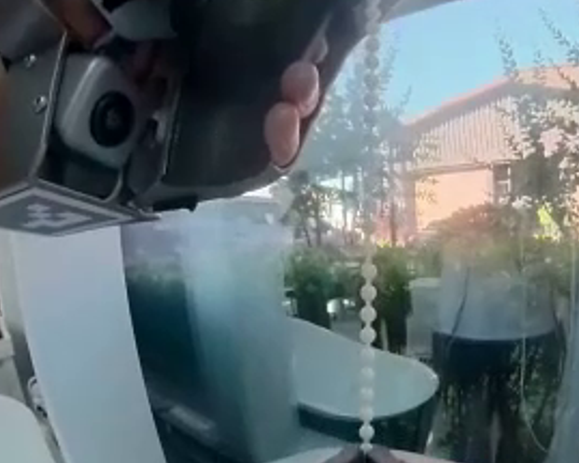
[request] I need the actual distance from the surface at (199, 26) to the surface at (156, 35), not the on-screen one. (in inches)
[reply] Approximately 0.6 inches.
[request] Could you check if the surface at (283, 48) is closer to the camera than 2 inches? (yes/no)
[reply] no
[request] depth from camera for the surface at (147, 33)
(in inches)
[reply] Approximately 4.3 inches.
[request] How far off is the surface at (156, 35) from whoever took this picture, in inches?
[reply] Roughly 4.3 inches.
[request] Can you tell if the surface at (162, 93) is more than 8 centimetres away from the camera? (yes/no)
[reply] yes
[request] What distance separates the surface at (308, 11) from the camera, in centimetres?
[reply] Estimated at 10.4 centimetres.
